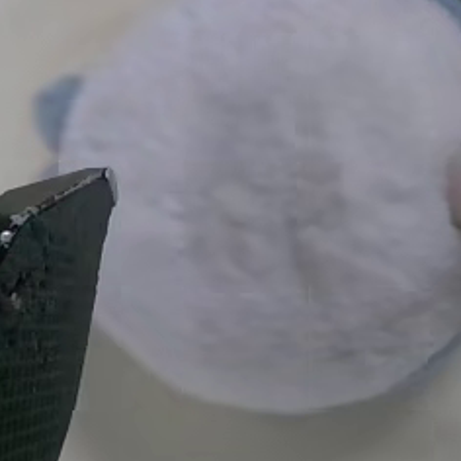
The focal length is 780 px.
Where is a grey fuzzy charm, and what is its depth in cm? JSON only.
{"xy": [309, 190], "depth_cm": 12.0}
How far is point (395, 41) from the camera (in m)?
0.13
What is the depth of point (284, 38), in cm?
12.7
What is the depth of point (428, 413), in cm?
13.0
